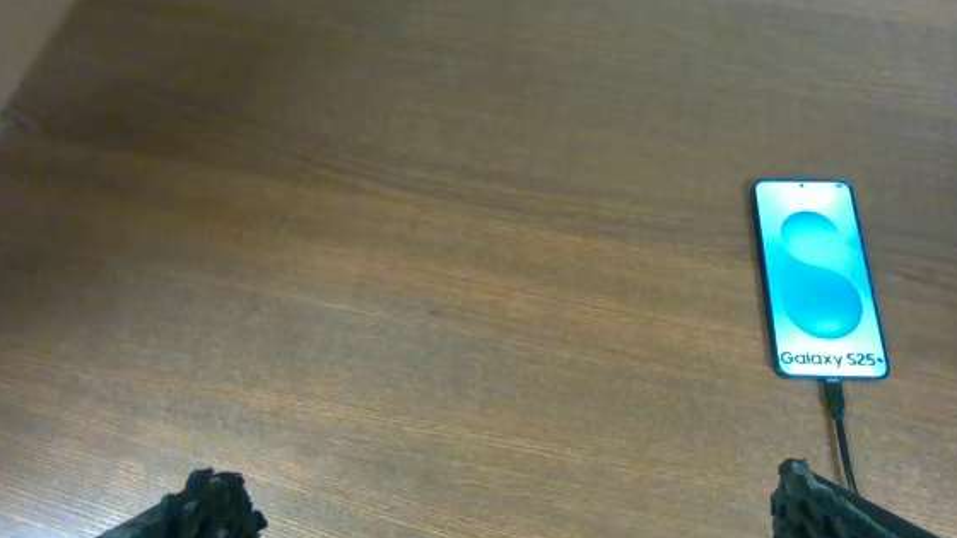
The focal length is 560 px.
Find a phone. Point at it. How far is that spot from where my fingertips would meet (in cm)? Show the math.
Where the fingertips would meet: pixel (512, 501), depth ≈ 9.5 cm
Phone: pixel (826, 332), depth ≈ 38.6 cm
Ahead = object depth − fingertip depth = 38.6 − 9.5 = 29.1 cm
Right of the fingertips ≈ 21.7 cm
Down from the fingertips ≈ -1.5 cm
Total distance = √(ahead² + right² + down²) = √(29.1² + 21.7² + (-1.5)²) = 36.3 cm
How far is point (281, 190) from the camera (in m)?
0.447
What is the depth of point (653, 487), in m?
0.356
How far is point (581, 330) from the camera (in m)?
0.397
